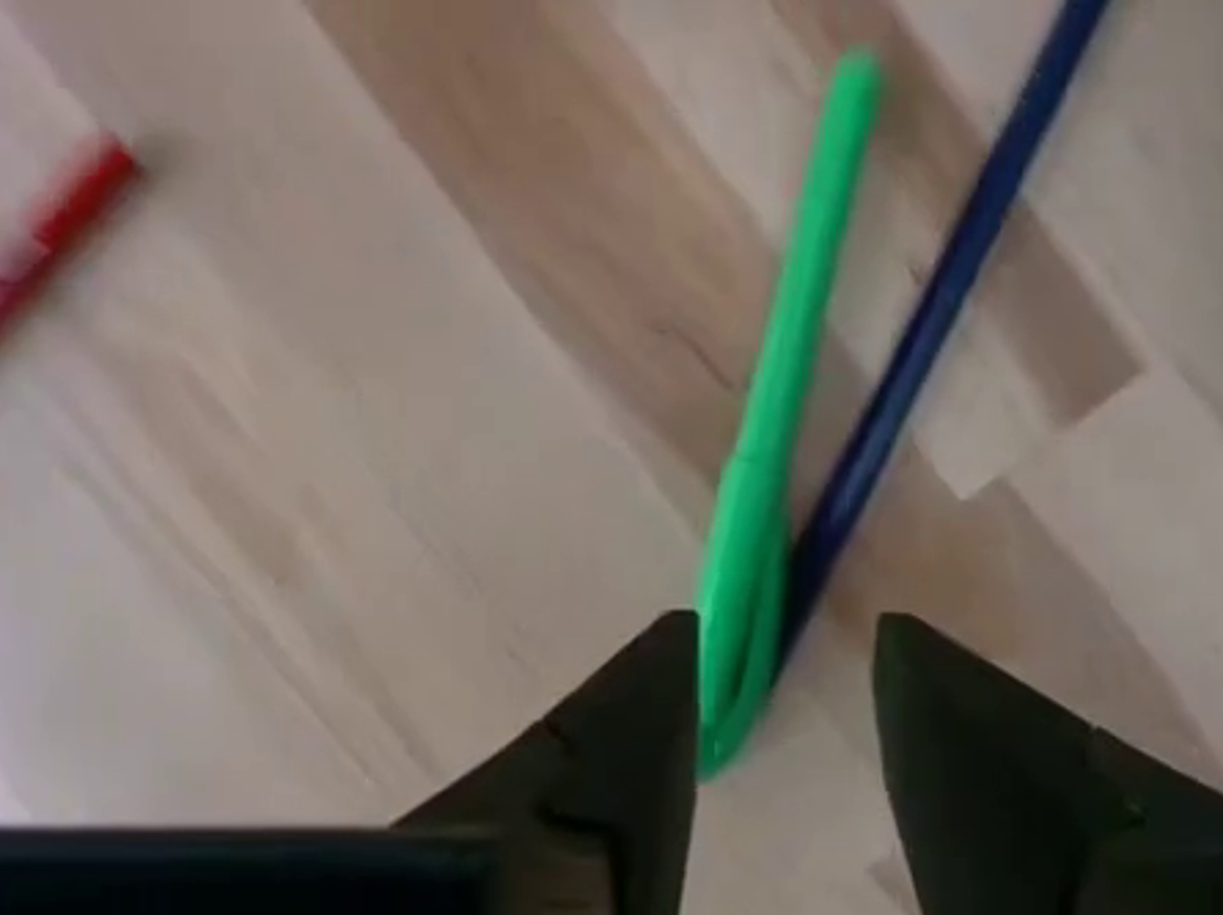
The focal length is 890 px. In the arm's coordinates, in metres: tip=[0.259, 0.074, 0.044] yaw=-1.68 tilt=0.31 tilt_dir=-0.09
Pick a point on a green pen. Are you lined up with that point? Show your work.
Green pen: at (743, 589)
Spot straight below the gripper: (779, 594)
Offset right in the picture ≈ -0.007 m
Offset up in the picture ≈ 0.001 m
Picture right, in the arm's axes = (cos(yaw), sin(yaw)) = (cos(-1.68), sin(-1.68)) = (-0.109, -0.994)
Picture up, in the arm's axes = (-sin(yaw), cos(yaw)) = (0.994, -0.109)
Move = offset right × picture right + offset up × picture up = -0.007 × (-0.109, -0.994) + 0.001 × (0.994, -0.109) = (0.002, 0.007) m
Target = tip + move = (0.259, 0.074) + (0.002, 0.007) = (0.261, 0.081) m
Distance to move = √(0.002² + 0.007²) = 0.007 m
Lined up (within 0.02 m)? 0.007 < 0.02, so yes
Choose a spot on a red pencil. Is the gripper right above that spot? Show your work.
Red pencil: at (64, 218)
Spot straight below the gripper: (779, 594)
Offset right in the picture ≈ -0.131 m
Offset up in the picture ≈ 0.070 m
Picture right, in the arm's axes = (cos(yaw), sin(yaw)) = (cos(-1.68), sin(-1.68)) = (-0.109, -0.994)
Picture up, in the arm's axes = (-sin(yaw), cos(yaw)) = (0.994, -0.109)
Move = offset right × picture right + offset up × picture up = -0.131 × (-0.109, -0.994) + 0.070 × (0.994, -0.109) = (0.084, 0.123) m
Target = tip + move = (0.259, 0.074) + (0.084, 0.123) = (0.343, 0.197) m
Distance to move = √(0.084² + 0.123²) = 0.149 m
Lined up (within 0.02 m)? 0.149 ≥ 0.02, so no
